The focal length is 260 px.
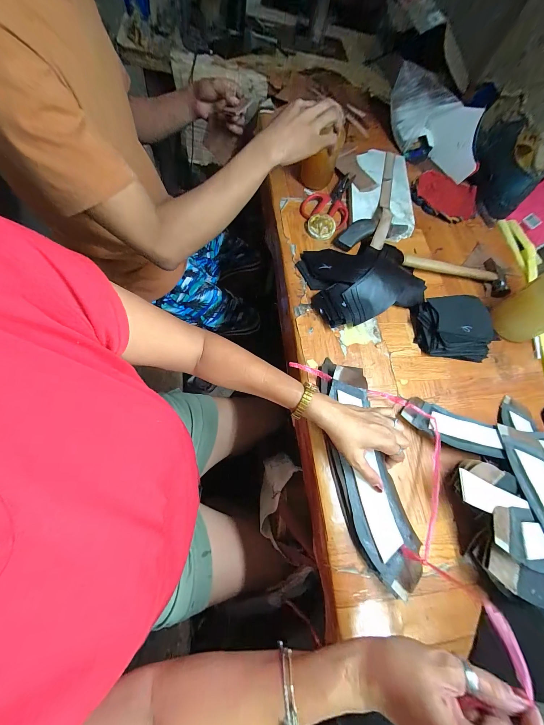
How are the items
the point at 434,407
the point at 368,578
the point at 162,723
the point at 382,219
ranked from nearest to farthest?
the point at 162,723 → the point at 368,578 → the point at 434,407 → the point at 382,219

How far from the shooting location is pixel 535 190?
0.64 meters

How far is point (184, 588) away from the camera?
0.44 m

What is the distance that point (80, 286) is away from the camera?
0.670 feet

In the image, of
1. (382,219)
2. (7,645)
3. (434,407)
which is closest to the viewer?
(7,645)

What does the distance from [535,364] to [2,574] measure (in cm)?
78.4

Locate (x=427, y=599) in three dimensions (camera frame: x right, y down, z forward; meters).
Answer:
(0.204, 0.312, 0.339)

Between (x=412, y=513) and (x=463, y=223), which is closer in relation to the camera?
(x=412, y=513)

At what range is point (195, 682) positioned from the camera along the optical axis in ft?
0.84

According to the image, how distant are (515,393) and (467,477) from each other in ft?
0.83

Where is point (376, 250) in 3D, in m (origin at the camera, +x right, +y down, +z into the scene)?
(0.216, -0.233, 0.536)

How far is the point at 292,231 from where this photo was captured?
1.808ft

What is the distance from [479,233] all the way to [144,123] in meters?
0.91

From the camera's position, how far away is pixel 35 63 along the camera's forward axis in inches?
12.43

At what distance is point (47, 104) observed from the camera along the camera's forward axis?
1.026ft

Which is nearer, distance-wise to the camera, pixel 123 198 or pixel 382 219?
pixel 123 198

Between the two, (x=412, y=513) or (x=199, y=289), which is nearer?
(x=412, y=513)

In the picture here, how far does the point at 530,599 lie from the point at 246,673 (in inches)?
13.70

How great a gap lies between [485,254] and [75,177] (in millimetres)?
821

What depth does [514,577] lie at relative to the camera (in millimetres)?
322

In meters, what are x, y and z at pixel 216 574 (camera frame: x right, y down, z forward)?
(-0.102, 0.389, 0.474)

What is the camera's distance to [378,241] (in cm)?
53.7

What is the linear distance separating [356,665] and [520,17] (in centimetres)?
142.8
